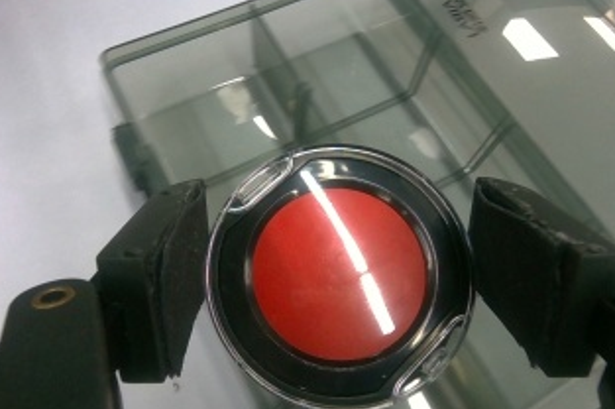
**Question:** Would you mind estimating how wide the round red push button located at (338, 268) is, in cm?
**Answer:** 3.5 centimeters or so.

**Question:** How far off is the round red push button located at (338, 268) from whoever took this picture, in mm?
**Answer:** Roughly 87 millimeters from the viewpoint.

